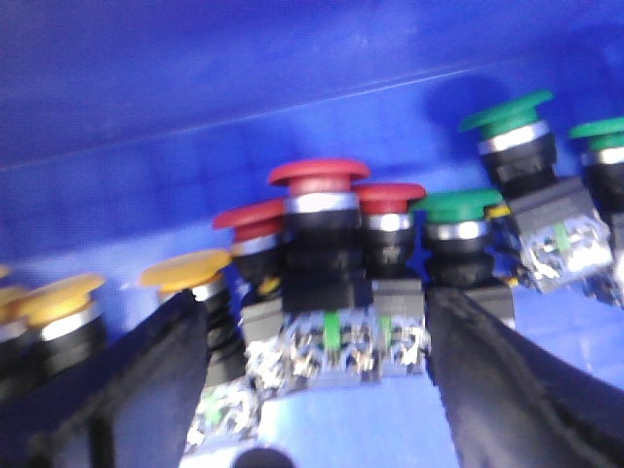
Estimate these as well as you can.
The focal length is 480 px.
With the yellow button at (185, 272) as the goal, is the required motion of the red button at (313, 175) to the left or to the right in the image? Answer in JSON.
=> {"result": "left"}
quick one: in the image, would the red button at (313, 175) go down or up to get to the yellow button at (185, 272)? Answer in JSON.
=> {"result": "down"}
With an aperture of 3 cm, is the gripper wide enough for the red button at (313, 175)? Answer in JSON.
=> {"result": true}
